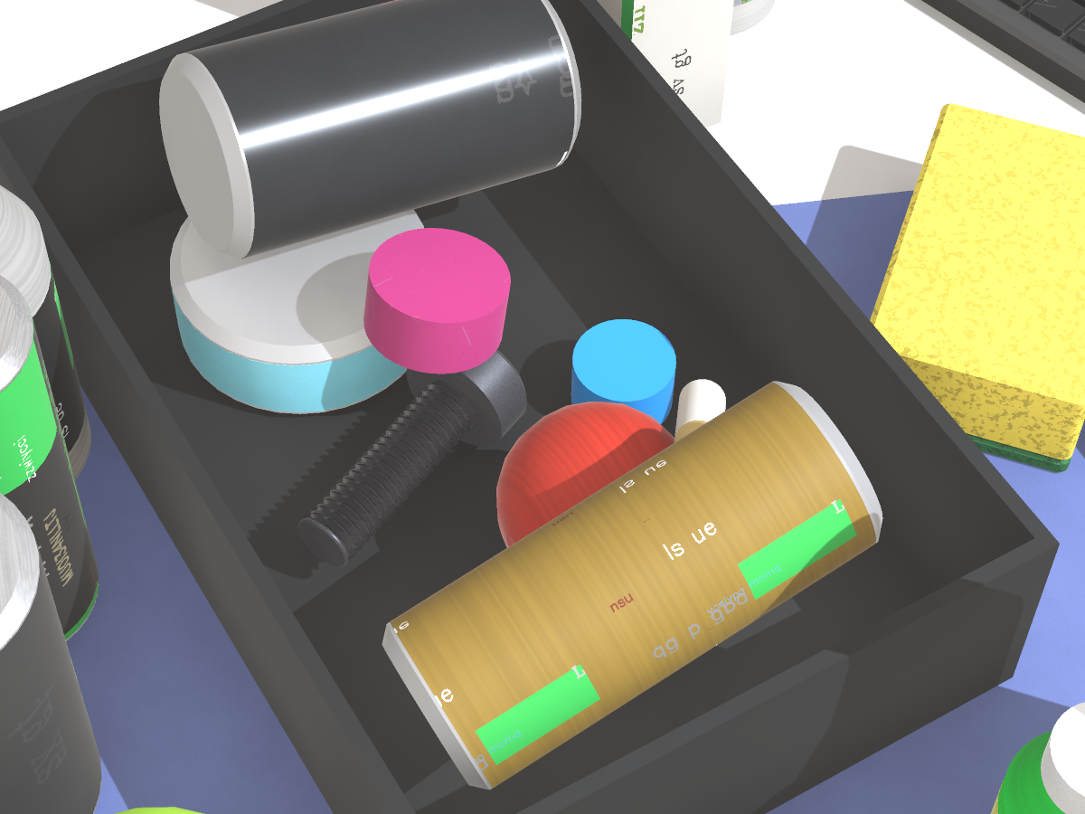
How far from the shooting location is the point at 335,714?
0.617m

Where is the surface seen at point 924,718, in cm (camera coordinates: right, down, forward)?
(11.4, 9.3, 69.8)

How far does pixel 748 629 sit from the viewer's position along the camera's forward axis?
0.718 metres

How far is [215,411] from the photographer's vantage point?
2.507ft

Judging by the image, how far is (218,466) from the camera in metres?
0.751

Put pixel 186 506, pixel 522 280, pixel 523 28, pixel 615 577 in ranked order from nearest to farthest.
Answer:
pixel 615 577
pixel 186 506
pixel 523 28
pixel 522 280

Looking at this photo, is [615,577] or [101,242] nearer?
[615,577]

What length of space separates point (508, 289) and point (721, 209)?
0.077 meters

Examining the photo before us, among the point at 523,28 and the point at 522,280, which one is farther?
the point at 522,280

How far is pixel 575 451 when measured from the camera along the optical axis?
680mm

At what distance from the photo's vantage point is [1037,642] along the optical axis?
720mm

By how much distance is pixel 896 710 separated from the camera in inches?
26.77

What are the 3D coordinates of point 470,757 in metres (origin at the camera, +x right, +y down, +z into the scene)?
(-0.019, 0.092, 0.614)

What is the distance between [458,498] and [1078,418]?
19.7 cm

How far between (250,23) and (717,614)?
27.3 centimetres

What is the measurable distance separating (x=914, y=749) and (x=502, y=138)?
0.228m

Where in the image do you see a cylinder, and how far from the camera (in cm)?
(625, 367), 75.2 cm

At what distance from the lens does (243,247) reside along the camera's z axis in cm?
71.9
